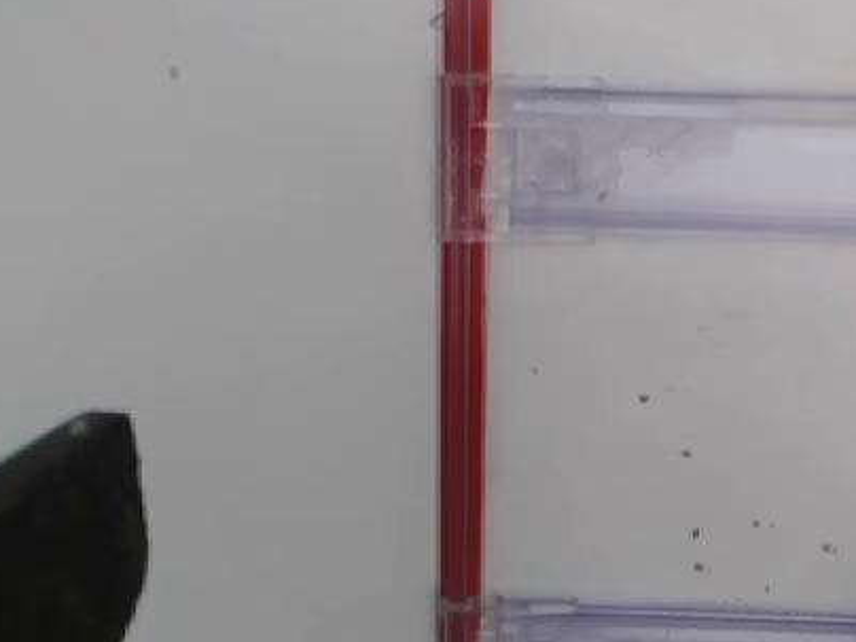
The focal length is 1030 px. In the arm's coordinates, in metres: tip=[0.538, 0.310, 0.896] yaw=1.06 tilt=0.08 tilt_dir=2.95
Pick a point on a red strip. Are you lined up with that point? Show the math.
Red strip: at (467, 270)
Going straight down, the gripper lands at: (541, 201)
Gap right in the picture ≈ -0.018 m
Gap up in the picture ≈ -0.018 m
Picture right, in the arm's axes = (cos(yaw), sin(yaw)) = (cos(1.06), sin(1.06)) = (0.489, 0.872)
Picture up, in the arm's axes = (-sin(yaw), cos(yaw)) = (-0.872, 0.489)
Move = gap right × picture right + gap up × picture up = -0.018 × (0.489, 0.872) + (-0.018) × (-0.872, 0.489) = (0.007, -0.024) m
Goal = tip + move = (0.538, 0.310) + (0.007, -0.024) = (0.545, 0.286) m
Length of the move = √(0.007² + (-0.024)²) = 0.025 m
Lined up (within 0.02 m)? 0.025 ≥ 0.02, so no
